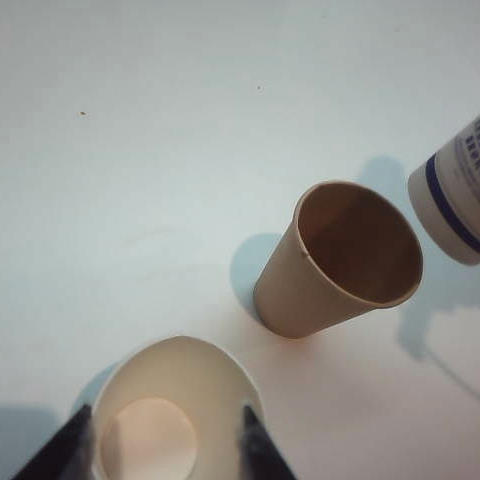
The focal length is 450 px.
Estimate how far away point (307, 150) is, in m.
0.400
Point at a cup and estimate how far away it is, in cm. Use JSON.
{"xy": [345, 260], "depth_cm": 29.7}
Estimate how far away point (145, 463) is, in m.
0.249
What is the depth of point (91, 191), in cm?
32.2
